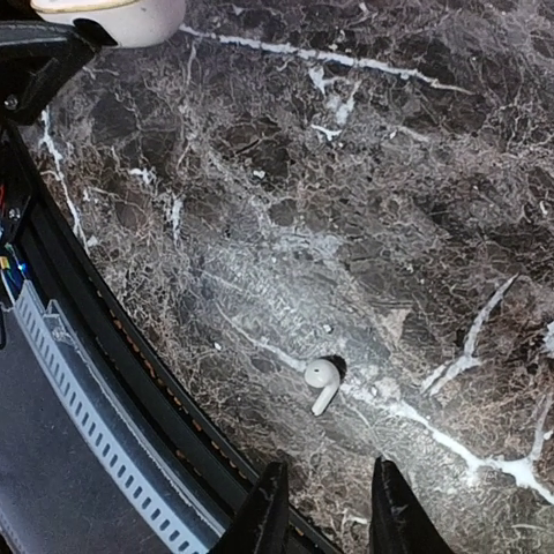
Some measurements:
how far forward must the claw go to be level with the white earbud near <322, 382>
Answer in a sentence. Along the gripper's pointing direction, the white earbud near <322, 382> lies ahead of the fingertips by 9.2 centimetres.
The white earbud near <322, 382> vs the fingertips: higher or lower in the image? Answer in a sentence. In the image, the white earbud near <322, 382> appears higher than the fingertips.
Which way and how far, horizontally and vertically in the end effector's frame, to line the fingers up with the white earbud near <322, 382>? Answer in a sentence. To line the gripper up with the white earbud near <322, 382> in its own frame, it should move 0.4 centimetres left and 4.5 centimetres down.
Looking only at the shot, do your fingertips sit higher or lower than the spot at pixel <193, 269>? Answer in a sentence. In the shot, the fingertips appear lower than the spot at pixel <193, 269>.
